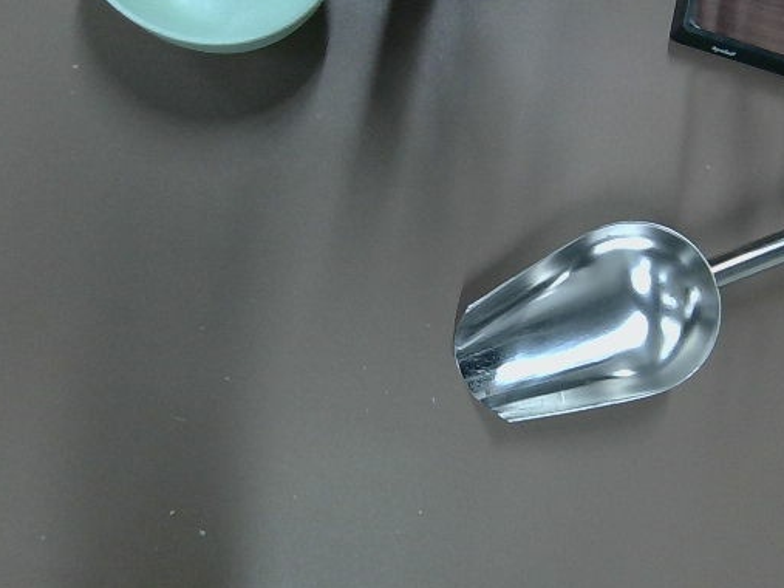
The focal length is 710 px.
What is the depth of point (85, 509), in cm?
37.4
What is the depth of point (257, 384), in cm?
39.3
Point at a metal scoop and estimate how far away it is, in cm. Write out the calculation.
Pixel: (606, 322)
Edge pixels: (639, 223), (684, 379)
Apparent size = √((684 − 639)² + (379 − 223)²) = 162 px
Physical size ≈ 9.1 cm
Depth = focal length × physical size / apparent size = 710 × 9.1 / 162 = 39.9 cm
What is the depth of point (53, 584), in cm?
36.9
